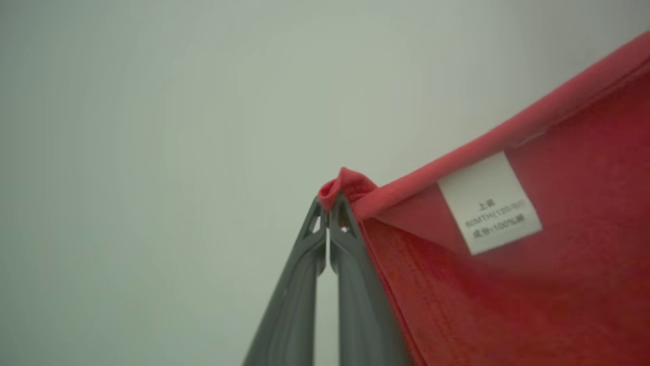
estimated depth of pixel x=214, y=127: 0.397 m.
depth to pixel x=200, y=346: 0.376 m.
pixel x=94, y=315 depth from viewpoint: 0.373 m.
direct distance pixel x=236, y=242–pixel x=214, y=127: 0.190 m.
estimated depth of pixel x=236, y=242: 0.390 m.
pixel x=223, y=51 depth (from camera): 0.392 m.
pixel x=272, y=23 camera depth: 0.401 m.
